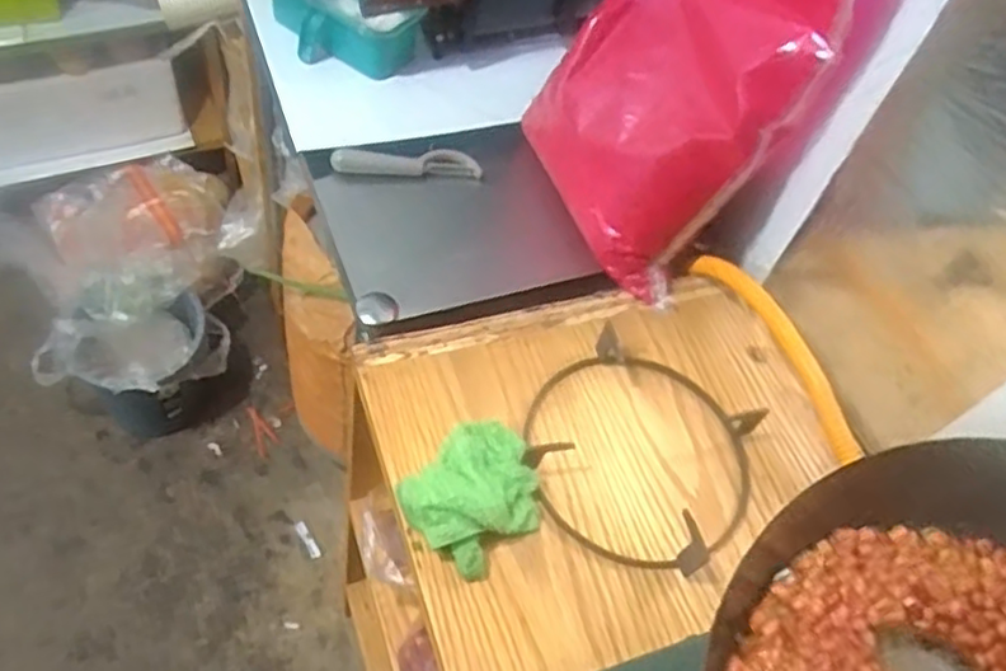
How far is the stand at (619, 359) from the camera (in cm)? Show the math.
Endpoints: (532, 398), (744, 515)
Physical size ≈ 19.6 cm
Size in the image = √((744 − 532)² + (515 − 398)²) = 242 px
Focal length ≈ 820 px
Distance = focal length × physical size / size in the image = 820 × 19.6 / 242 = 66.4 cm
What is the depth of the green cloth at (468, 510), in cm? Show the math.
Endpoints: (422, 539), (526, 444)
Physical size ≈ 10.9 cm
Size in the image = √((526 − 422)² + (539 − 444)²) = 141 px
Distance = focal length × physical size / size in the image = 820 × 10.9 / 141 = 63.4 cm
